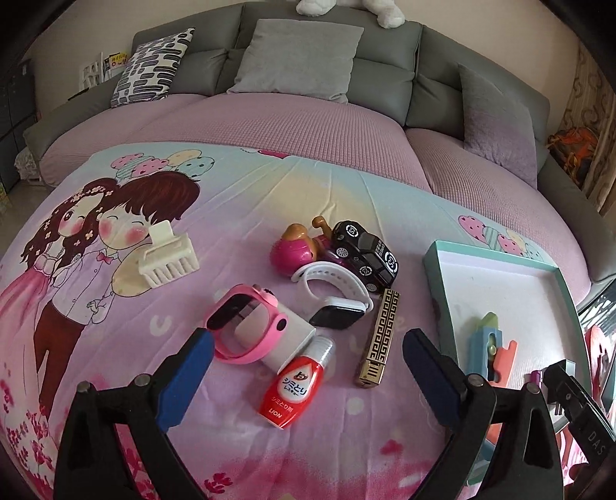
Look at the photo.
**Question:** Checking: how far is the white hair clip at pixel column 166, row 256 from my camera right now?
**Answer:** 0.169 m

**Question:** Checking: how far is the pink watch at pixel column 246, row 327 from my camera right now?
**Answer:** 0.154 m

**Question:** Checking: how far is the red bottle at pixel column 295, row 385 from my camera right now?
**Answer:** 0.138 m

**Question:** Checking: how far is the gold lighter at pixel column 379, row 339 from my camera right now?
**Answer:** 0.162 m

**Question:** Checking: how far is the pink duck toy at pixel column 295, row 250 from my camera right now?
**Answer:** 0.183 m

**Question:** Checking: how far is the black toy car at pixel column 364, row 252 from my camera right now?
**Answer:** 0.186 m

**Question:** What's the depth to pixel column 282, row 288?
**Answer:** 0.199 m

